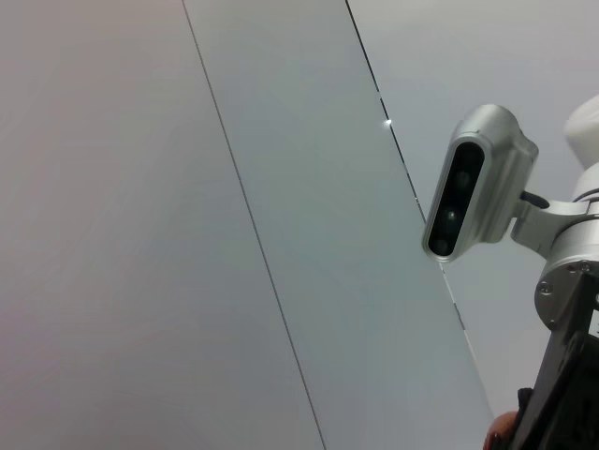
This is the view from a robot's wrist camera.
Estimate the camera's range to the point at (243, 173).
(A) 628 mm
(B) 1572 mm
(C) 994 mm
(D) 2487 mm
(A)
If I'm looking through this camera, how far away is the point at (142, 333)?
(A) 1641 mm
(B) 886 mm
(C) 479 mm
(C)
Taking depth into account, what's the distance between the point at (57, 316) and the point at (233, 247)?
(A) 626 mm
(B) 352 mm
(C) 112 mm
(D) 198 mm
(D)
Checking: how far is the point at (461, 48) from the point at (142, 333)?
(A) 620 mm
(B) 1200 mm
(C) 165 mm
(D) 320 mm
(A)
